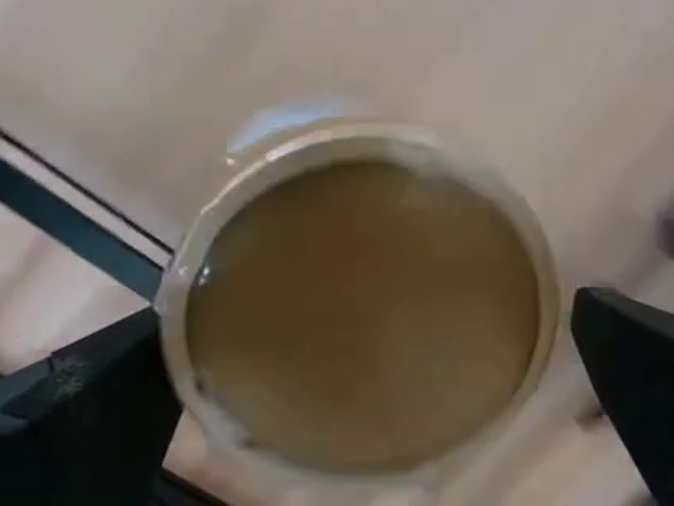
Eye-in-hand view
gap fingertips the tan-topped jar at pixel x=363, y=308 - 1.8 cm.
